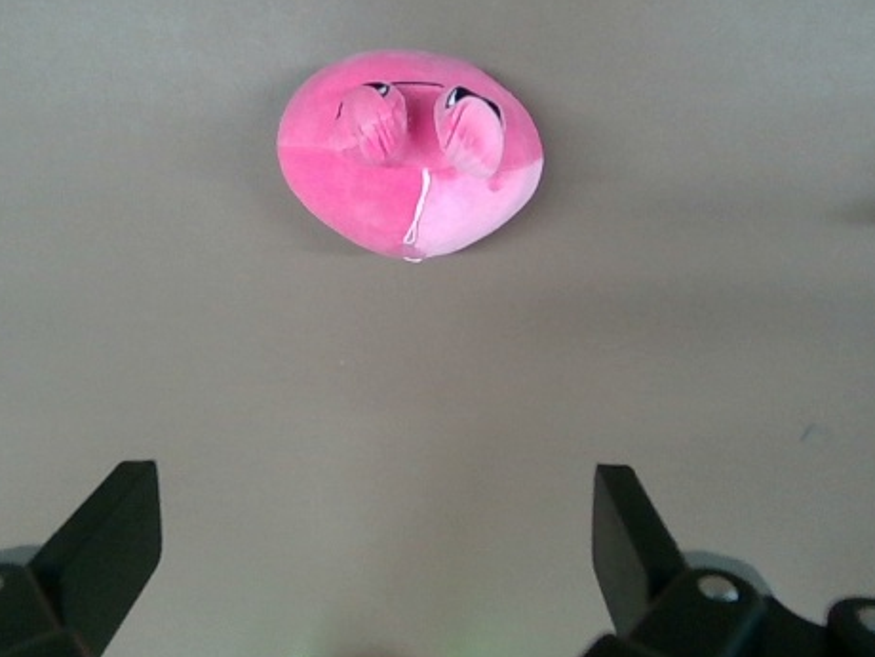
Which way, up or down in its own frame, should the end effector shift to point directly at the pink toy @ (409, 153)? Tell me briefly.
Move the gripper up.
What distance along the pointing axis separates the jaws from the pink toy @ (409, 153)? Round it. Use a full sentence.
Depth-wise, along the approach, the pink toy @ (409, 153) lies in front of the fingers by 13 inches.
